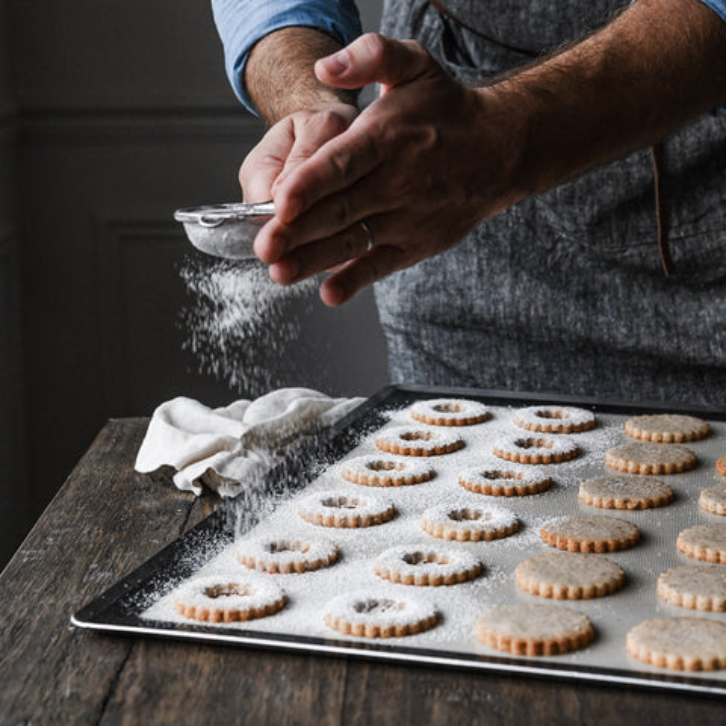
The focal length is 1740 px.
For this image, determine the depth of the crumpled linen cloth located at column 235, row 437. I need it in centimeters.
around 140.0 cm
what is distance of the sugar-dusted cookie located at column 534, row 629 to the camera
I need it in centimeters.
around 103.3 cm
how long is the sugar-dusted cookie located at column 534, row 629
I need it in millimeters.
around 69 mm
